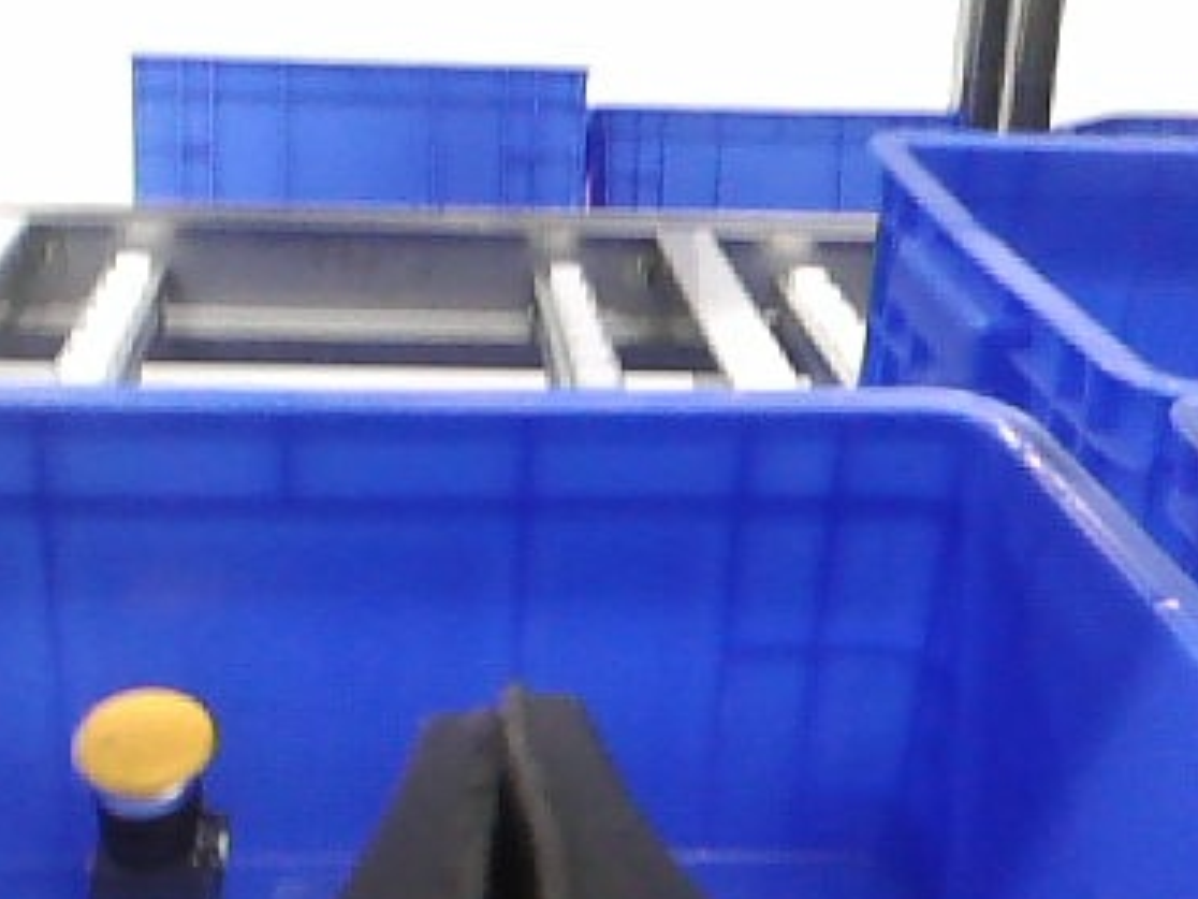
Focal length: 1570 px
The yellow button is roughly 3.6 centimeters across.
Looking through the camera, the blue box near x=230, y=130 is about 115.6 centimeters away.
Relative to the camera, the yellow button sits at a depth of 41.8 centimeters.
